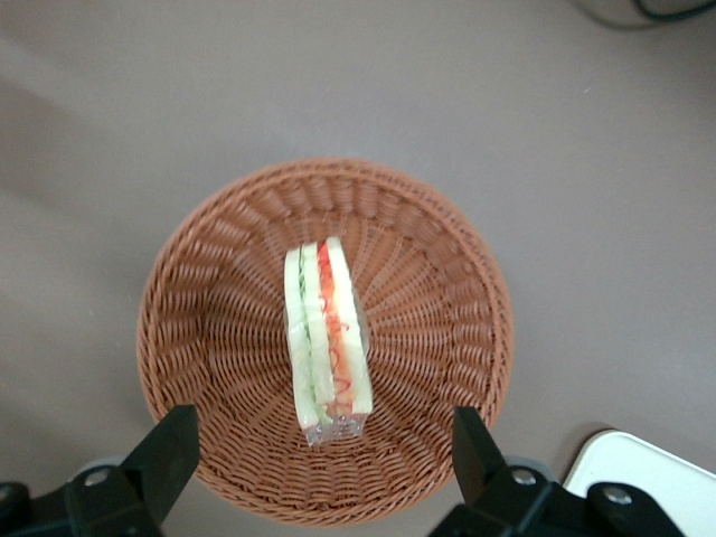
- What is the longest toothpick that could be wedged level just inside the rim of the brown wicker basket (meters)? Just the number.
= 0.274
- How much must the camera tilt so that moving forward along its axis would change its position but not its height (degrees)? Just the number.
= 86
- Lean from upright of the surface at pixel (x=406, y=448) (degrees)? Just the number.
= 33
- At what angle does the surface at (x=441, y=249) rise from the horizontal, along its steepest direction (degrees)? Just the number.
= 64
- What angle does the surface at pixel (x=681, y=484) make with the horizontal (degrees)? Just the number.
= 0
